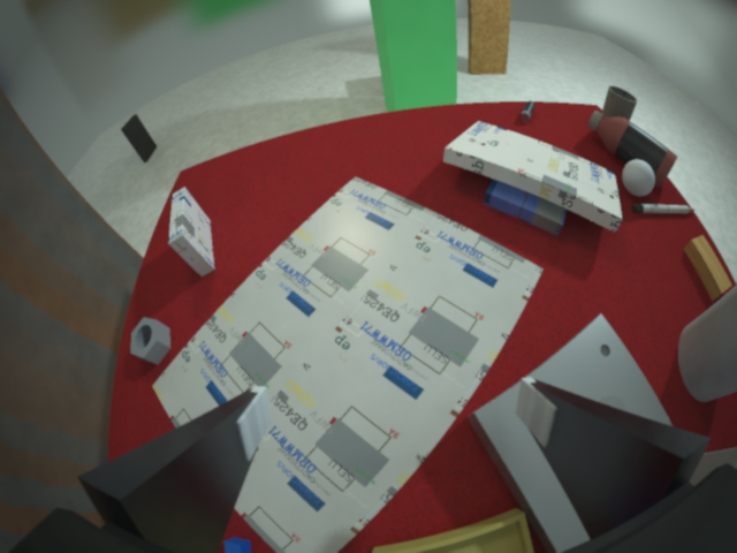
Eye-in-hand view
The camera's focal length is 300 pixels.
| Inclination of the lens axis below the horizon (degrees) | 57 |
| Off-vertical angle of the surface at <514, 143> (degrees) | 79 |
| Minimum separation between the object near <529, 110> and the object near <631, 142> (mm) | 83 |
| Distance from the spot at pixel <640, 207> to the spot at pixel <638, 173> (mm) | 38 |
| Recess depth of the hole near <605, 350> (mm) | 4 |
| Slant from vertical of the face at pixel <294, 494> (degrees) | 90 |
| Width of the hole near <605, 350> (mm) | 9 |
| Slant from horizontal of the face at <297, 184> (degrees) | 0 |
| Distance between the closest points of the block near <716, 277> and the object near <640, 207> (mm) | 44 |
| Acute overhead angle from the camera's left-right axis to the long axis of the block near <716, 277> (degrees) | 80 |
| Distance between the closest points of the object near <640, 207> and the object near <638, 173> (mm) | 11 |
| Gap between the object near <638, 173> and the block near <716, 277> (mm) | 74 |
